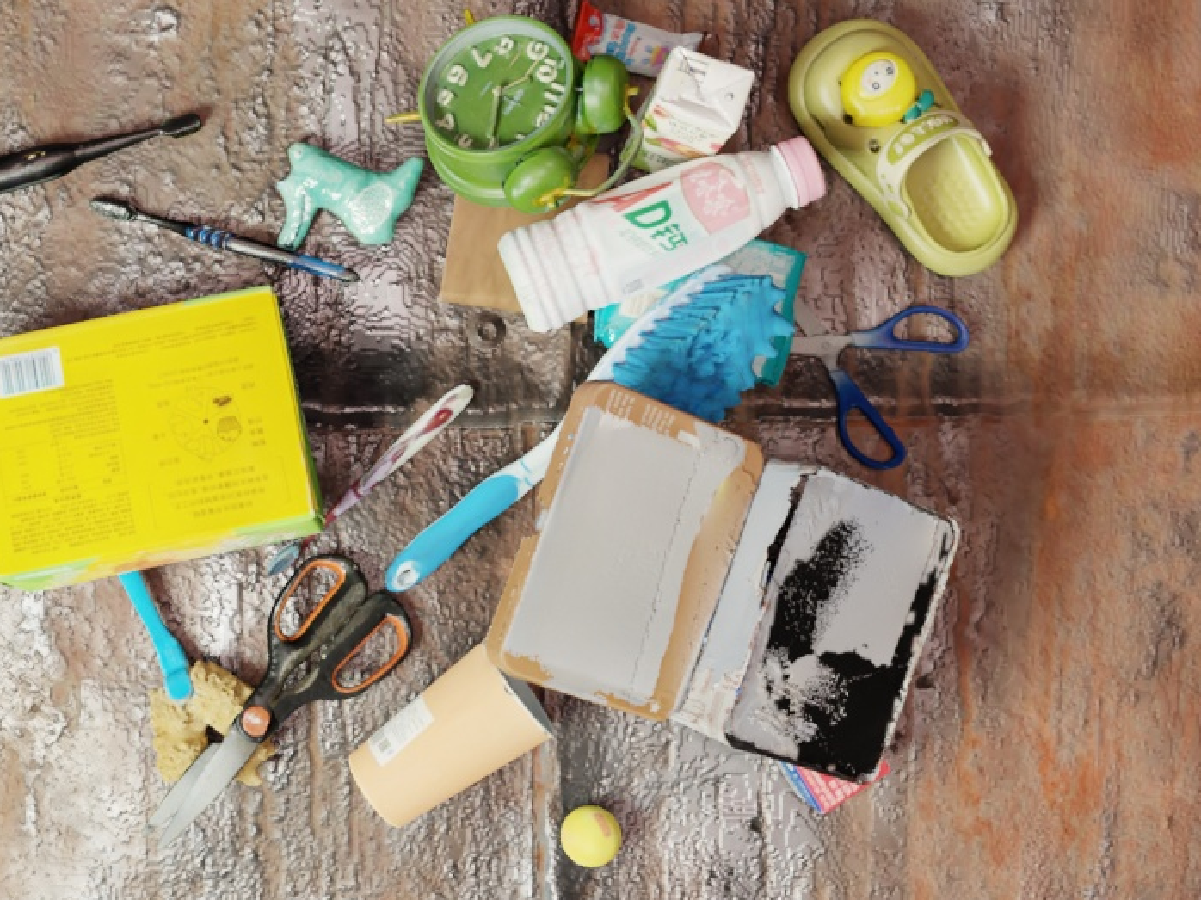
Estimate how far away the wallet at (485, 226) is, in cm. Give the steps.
Edge pixels: (597, 153), (497, 311)
Actual size across the line of sight ≈ 12.5 cm
Apparent size = √((597 - 497)² + (311 - 153)²) = 187 px
Focal length ≈ 1580 px
Distance = focal length · actual size / apparent size = 1580 · 12.5 / 187 = 105.6 cm
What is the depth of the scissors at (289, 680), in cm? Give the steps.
Edge pixels: (148, 827), (386, 591)
Actual size across the line of sight ≈ 21.9 cm
Apparent size = √((386 - 148)² + (827 - 591)²) = 335 px
Distance = focal length · actual size / apparent size = 1580 · 21.9 / 335 = 103.3 cm
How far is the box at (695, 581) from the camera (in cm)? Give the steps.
Edge pixels: (533, 521), (919, 659)
Actual size across the line of sight ≈ 24.2 cm
Apparent size = √((919 - 533)² + (659 - 521)²) = 410 px
Distance = focal length · actual size / apparent size = 1580 · 24.2 / 410 = 93.3 cm
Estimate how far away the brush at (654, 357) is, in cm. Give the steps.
Edge pixels: (385, 574), (796, 284)
Actual size across the line of sight ≈ 31.8 cm
Apparent size = √((796 - 385)² + (574 - 284)²) = 503 px
Distance = focal length · actual size / apparent size = 1580 · 31.8 / 503 = 99.9 cm
